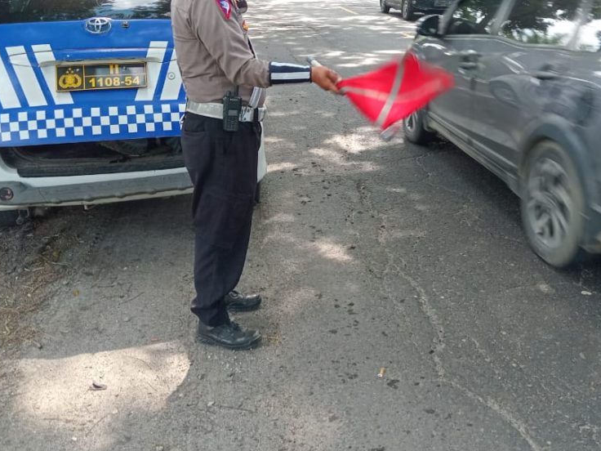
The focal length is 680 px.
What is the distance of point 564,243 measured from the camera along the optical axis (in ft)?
11.6

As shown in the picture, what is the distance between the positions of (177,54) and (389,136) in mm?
3829

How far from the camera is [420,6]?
640 inches

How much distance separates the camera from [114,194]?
4.05m

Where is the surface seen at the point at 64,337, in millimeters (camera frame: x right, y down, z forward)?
(-1122, 532, 3425)

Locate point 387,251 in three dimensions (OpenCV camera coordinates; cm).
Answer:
(53, 15, 413)

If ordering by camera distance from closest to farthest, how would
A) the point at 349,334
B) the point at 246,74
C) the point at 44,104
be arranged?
the point at 246,74 < the point at 349,334 < the point at 44,104

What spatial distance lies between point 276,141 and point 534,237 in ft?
10.3

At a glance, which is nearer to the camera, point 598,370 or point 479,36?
point 598,370

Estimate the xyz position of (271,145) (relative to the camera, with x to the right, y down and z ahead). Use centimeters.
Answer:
(-27, -75, 634)

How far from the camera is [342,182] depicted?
5.30 meters

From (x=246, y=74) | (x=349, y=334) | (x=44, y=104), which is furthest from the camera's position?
(x=44, y=104)

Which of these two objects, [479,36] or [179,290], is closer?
[179,290]

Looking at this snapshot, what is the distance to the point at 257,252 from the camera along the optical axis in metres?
4.19

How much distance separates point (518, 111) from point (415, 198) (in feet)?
4.00

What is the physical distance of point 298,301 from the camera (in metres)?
3.63

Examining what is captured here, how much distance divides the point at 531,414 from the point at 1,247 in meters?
3.39

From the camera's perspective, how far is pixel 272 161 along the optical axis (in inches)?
230

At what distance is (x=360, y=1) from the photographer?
77.2 ft

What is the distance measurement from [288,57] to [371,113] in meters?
7.19

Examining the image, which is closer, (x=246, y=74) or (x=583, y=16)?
(x=246, y=74)

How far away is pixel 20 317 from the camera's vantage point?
365 centimetres

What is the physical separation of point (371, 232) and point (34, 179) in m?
2.02
